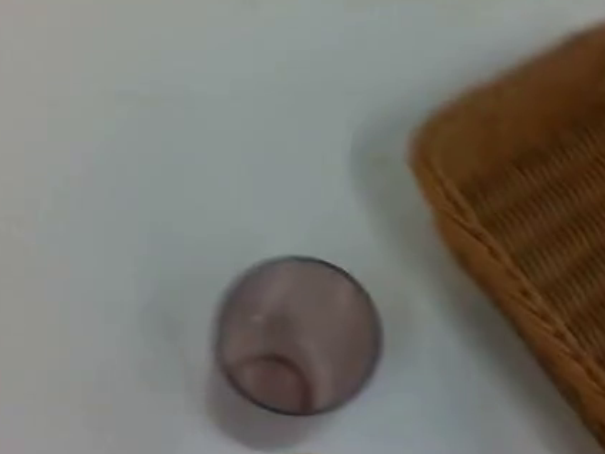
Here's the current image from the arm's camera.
<question>Find the distance between the point at [69, 9] and the camera. Measure in cm.</question>
<answer>52.0cm.</answer>
<question>Given 26cm, is the point at [555, 2] nearer the camera than that? Answer yes or no.</question>
<answer>No</answer>
<question>Tell me the distance from the camera to the point at [480, 376]. Measure in cm.</question>
<answer>Estimated at 45.6cm.</answer>
